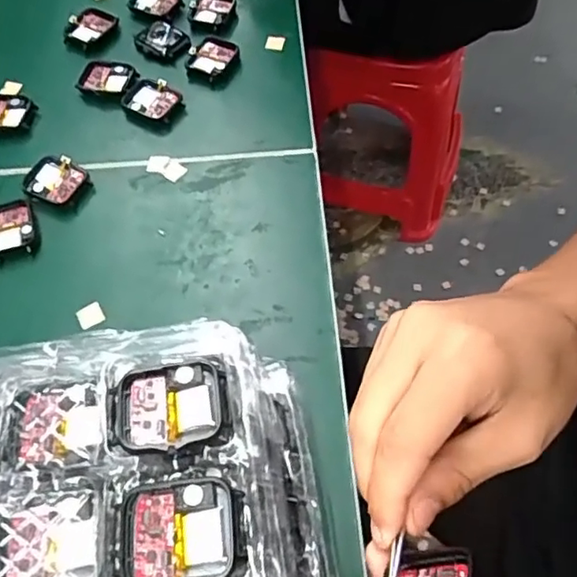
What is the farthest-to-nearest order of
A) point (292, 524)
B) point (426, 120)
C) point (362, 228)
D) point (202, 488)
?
point (362, 228) > point (426, 120) > point (292, 524) > point (202, 488)

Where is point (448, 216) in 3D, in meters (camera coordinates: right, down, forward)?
(0.364, -0.165, 1.332)

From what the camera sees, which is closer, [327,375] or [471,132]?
[327,375]

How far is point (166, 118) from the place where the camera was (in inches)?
18.72

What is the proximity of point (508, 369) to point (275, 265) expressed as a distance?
0.21m

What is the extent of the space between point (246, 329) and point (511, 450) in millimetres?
198

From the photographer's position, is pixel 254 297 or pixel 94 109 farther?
pixel 94 109

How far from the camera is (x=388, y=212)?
1257 mm

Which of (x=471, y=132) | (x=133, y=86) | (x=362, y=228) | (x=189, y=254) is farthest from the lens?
(x=471, y=132)

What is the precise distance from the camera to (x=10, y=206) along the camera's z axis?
1.412ft

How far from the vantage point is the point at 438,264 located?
4.190ft

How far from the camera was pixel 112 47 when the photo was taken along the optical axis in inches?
20.26

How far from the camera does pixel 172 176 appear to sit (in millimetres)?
451

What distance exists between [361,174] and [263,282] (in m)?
1.09

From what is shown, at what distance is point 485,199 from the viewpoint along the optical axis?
1360mm

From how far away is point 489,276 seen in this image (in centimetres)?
126.4

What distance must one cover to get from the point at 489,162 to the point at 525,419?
50.93 inches

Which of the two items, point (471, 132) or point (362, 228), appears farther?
point (471, 132)

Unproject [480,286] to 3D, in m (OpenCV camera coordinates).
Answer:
(0.415, -0.004, 1.266)

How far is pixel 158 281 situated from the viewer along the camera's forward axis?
16.10 inches

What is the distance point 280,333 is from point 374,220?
96.6 cm

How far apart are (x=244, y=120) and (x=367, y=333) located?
0.77 metres

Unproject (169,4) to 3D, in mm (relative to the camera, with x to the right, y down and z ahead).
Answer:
(-110, -264, 537)
